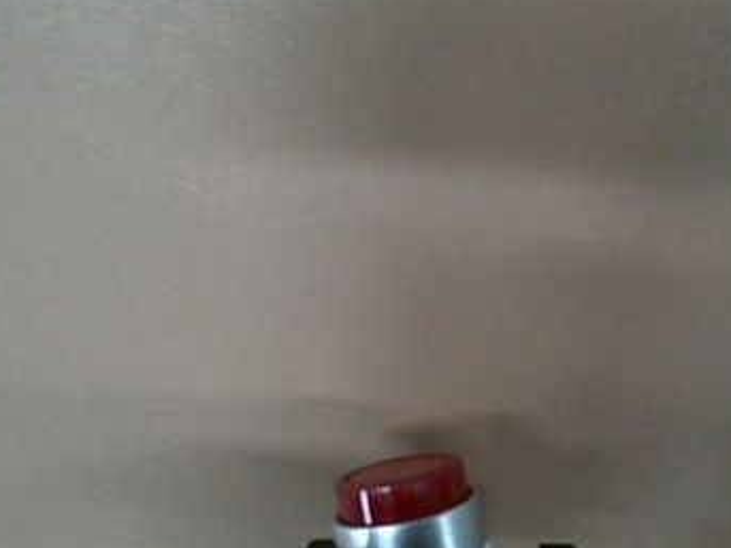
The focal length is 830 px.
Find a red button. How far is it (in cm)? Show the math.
Pixel: (416, 487)
Endpoints: (338, 502), (466, 476)
Size in the image = sqrt((466 - 338)**2 + (502 - 476)**2) = 131 px
True size ~ 2.2 cm
Distance from the camera = focal length * true size / size in the image = 830 * 2.2 / 131 = 13.9 cm
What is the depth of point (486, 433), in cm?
17.0
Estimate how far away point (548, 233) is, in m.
0.16
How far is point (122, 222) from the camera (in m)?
0.16
